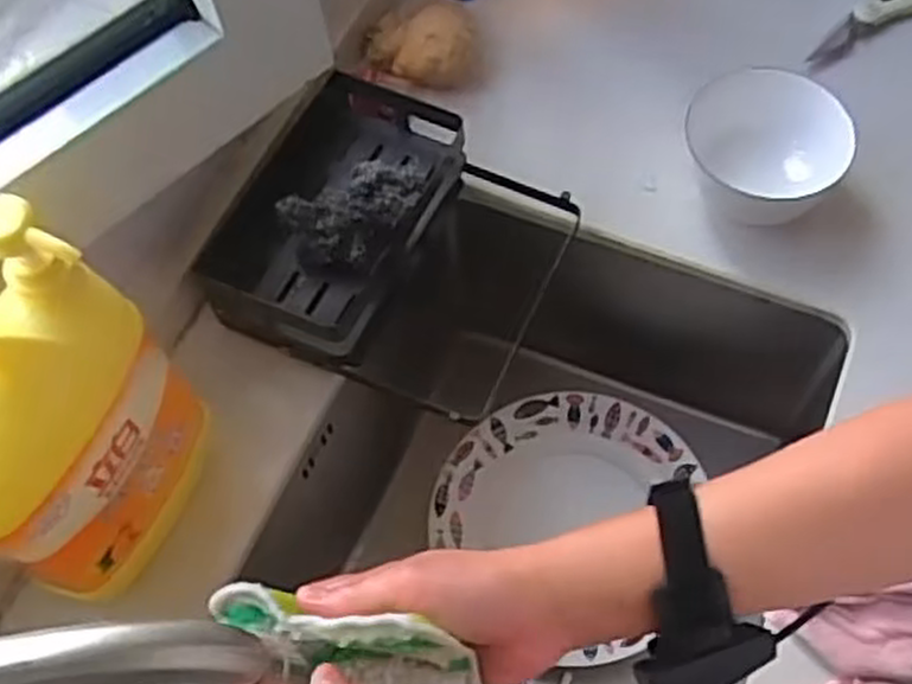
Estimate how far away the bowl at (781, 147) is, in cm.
71.1
